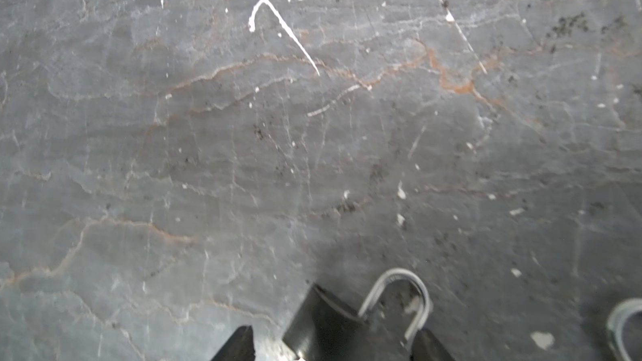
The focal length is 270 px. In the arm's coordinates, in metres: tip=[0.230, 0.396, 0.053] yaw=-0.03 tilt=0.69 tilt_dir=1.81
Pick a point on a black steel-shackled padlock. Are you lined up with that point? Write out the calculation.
Black steel-shackled padlock: at (323, 337)
Where the gripper would land if it went straight down: (343, 318)
Offset right in the image: about -0.010 m
Offset up in the image: about -0.008 m
Image right, in the arm's axes = (cos(yaw), sin(yaw)) = (cos(-0.03), sin(-0.03)) = (1.000, -0.030)
Image up, in the arm's axes = (-sin(yaw), cos(yaw)) = (0.030, 1.000)
Move = offset right * image right + offset up * image up = -0.010 * (1.000, -0.030) + (-0.008) * (0.030, 1.000) = (-0.010, -0.008) m
Goal = tip + move = (0.230, 0.396) + (-0.010, -0.008) = (0.220, 0.388) m
Length of the move = sqrt((-0.010)^2 + (-0.008)^2) = 0.013 m
Lined up (within 0.02 m)? 0.013 < 0.02, so yes
